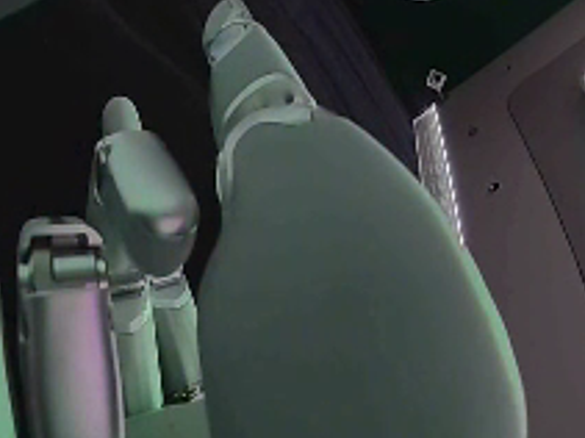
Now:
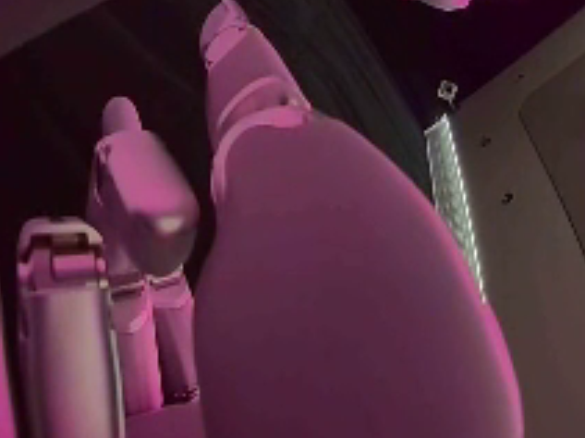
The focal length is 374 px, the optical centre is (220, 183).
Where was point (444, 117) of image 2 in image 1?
[433, 107]
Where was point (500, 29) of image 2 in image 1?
[489, 19]
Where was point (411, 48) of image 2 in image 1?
[400, 37]
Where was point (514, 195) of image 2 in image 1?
[500, 184]
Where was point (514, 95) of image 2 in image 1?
[502, 86]
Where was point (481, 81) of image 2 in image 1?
[469, 71]
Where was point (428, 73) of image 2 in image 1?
[417, 63]
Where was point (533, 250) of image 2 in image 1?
[519, 240]
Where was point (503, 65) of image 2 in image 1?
[492, 55]
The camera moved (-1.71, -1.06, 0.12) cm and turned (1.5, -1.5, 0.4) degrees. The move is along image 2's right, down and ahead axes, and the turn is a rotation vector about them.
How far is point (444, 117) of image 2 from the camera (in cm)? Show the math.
In image 1: (433, 107)
Lens distortion: too large to triangulate
Depth by eye ≈ 244.0 cm
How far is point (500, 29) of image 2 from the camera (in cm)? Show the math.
In image 1: (489, 19)
Lens distortion: too large to triangulate
Depth by eye ≈ 213.5 cm
